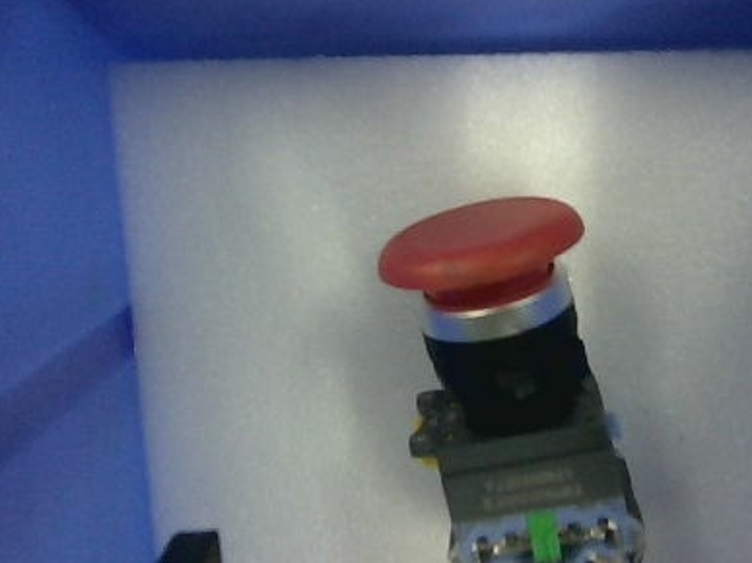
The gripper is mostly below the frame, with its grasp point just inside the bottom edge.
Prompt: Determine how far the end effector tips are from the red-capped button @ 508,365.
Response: approximately 34 millimeters

